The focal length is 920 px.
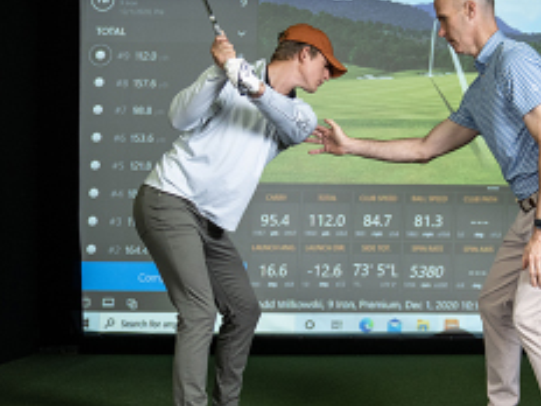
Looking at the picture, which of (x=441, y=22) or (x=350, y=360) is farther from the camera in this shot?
(x=350, y=360)

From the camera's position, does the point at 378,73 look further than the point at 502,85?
Yes

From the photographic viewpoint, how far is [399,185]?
5.25 metres

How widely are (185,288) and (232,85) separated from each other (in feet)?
2.25

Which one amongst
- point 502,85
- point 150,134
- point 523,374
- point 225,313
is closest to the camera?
point 502,85

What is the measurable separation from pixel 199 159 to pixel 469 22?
3.34ft

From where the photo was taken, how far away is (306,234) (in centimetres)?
531

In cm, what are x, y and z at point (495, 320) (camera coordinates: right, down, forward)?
(79, 42, 316)

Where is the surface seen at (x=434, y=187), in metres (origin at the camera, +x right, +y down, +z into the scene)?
(0.94, -0.09, 5.21)

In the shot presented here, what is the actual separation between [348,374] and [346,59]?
1.80 meters

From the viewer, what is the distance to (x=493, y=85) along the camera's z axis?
9.43ft

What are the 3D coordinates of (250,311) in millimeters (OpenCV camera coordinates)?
(-67, 397, 3438)

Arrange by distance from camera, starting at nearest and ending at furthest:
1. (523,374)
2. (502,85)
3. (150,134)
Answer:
(502,85), (523,374), (150,134)

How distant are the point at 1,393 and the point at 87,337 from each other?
1.06 m

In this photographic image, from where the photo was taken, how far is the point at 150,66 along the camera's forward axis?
5443mm

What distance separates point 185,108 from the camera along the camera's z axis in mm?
3039

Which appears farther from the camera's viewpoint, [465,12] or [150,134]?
[150,134]

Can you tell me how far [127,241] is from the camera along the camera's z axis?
18.0 ft

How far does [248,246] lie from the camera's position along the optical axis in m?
5.35

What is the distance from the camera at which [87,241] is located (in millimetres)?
5529

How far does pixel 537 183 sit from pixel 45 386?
2.80 meters

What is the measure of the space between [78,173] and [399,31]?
204cm

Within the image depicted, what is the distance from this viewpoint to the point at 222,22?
5.41m
